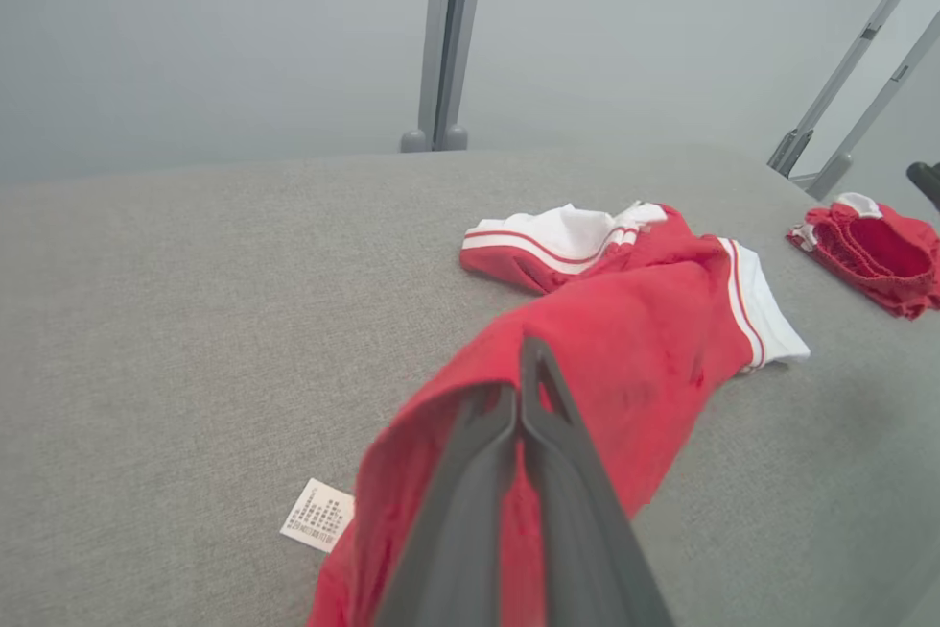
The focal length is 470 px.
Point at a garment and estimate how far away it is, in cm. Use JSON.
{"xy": [870, 245], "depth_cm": 46.4}
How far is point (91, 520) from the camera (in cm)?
18.9
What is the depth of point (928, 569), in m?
0.280
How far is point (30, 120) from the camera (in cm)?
48.7
